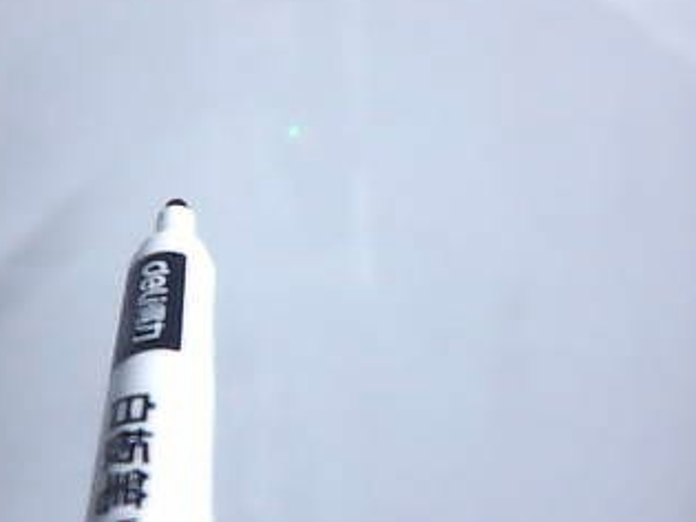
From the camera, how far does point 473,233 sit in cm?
31.6

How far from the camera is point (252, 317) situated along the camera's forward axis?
1.073ft

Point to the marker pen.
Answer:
(135, 456)

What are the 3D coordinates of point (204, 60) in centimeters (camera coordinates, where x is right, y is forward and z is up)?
(-4.1, 28.6, 5.8)

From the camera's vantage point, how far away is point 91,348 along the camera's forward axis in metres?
0.33

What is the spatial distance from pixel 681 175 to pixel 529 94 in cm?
5.3

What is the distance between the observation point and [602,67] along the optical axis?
0.976ft

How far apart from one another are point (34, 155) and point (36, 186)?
1.0cm

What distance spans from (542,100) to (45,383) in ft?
0.61

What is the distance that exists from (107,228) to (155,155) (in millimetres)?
30

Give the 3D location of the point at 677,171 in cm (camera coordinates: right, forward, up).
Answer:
(9.7, 31.1, 2.7)

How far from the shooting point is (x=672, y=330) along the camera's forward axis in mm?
336

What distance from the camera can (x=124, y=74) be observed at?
28.7 cm

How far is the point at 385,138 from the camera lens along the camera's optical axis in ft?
0.98

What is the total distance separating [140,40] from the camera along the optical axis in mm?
282
